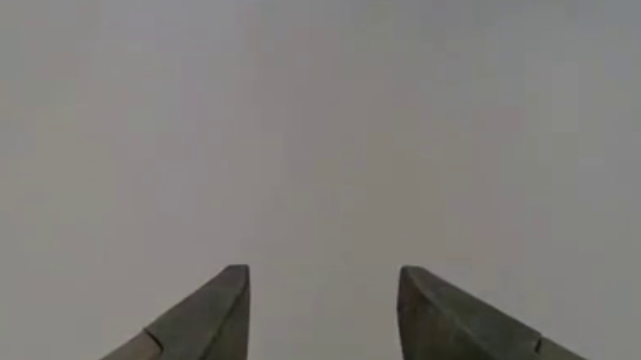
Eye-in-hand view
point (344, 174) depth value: 287mm
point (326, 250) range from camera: 271mm
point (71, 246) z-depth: 257mm
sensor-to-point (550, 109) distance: 314mm
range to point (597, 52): 332mm
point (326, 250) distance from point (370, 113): 82mm
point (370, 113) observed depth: 302mm
